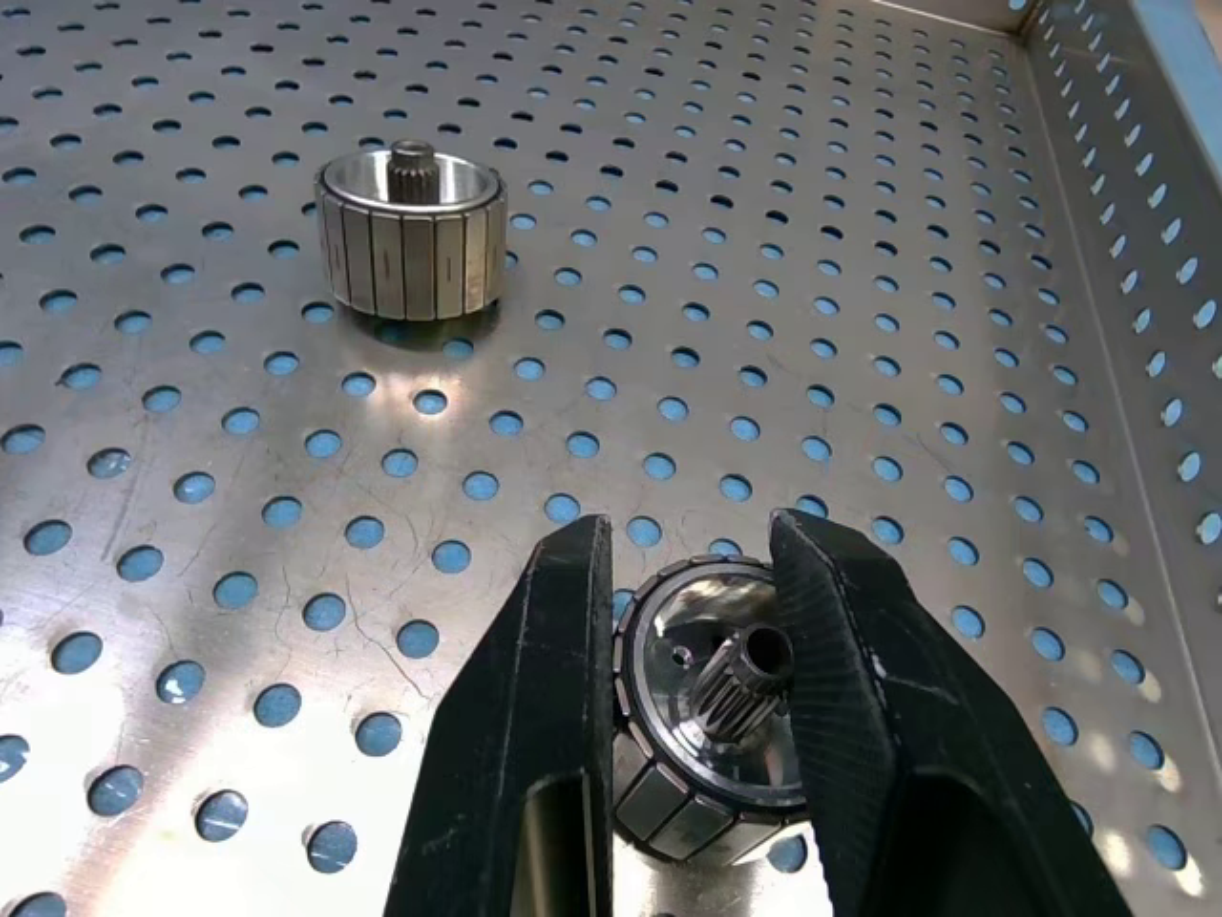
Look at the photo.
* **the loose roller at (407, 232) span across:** 37 millimeters.
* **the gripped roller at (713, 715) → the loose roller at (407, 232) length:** 103 millimeters.
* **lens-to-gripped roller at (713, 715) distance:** 87 millimeters.
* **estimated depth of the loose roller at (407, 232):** 141 millimeters.
